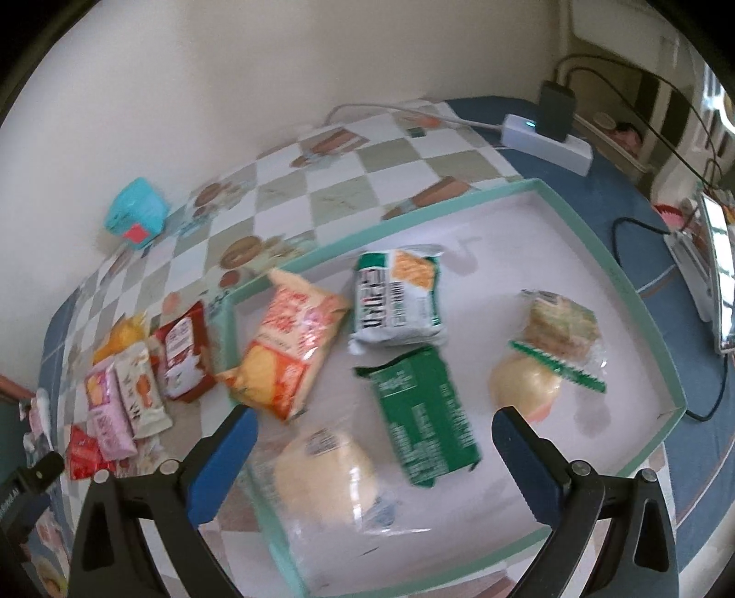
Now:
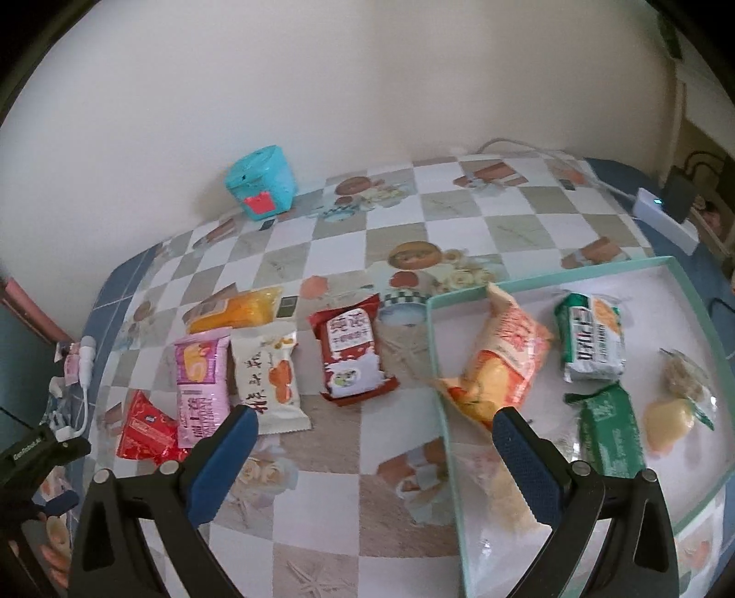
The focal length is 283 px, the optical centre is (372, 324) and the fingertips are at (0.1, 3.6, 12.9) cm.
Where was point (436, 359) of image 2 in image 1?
[230, 352]
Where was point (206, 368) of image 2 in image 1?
[101, 392]
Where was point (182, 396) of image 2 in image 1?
[93, 418]
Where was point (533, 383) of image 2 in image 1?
[318, 361]
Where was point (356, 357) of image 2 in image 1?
[182, 361]
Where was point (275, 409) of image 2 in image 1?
[146, 415]
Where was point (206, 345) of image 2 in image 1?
[100, 373]
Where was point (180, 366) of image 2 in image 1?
[88, 395]
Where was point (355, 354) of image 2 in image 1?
[182, 358]
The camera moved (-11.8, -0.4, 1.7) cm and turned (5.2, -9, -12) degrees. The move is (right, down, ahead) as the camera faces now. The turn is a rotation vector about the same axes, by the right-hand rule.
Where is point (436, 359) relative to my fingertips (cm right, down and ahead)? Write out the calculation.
In image 1: (230, 352)
Lens distortion: too large to triangulate
Depth by eye ≈ 19.0 cm
Right of the camera = (x - centre x) · depth / focal length = (436 - 372) · 19.0 / 283 = 4.3 cm
Down from the camera = (y - centre y) · depth / focal length = (359 - 324) · 19.0 / 283 = 2.3 cm
Offset = (right, down, depth) - fingertips = (4.3, 2.3, 19.0) - (0.1, 3.6, 12.9) = (4.2, -1.3, 6.1) cm
Would the fingertips close on that exact spot? no
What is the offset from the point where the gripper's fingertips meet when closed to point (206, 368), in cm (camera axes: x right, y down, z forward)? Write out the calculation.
In image 1: (101, 392)
Lens distortion: too large to triangulate
Depth by eye ≈ 19.9 cm
Right of the camera ≈ -13.5 cm
Down from the camera ≈ 3.5 cm
Offset = (right, down, depth) - fingertips = (-13.5, 3.5, 19.9) - (0.1, 3.6, 12.9) = (-13.6, -0.1, 7.0) cm
Would the fingertips close on that exact spot? no
